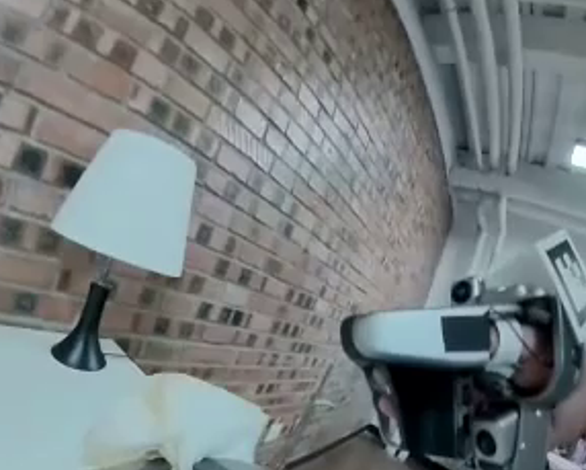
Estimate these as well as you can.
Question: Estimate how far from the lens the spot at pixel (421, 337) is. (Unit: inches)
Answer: 6.6 inches.

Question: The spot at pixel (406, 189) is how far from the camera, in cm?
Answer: 179.3 centimeters.

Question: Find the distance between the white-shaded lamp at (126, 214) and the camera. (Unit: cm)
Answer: 35.8 centimeters.

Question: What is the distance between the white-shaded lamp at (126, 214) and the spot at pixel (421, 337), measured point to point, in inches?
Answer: 13.6 inches.

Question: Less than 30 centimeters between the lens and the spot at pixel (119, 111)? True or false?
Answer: False.

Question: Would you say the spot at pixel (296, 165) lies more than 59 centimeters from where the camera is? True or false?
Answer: True.

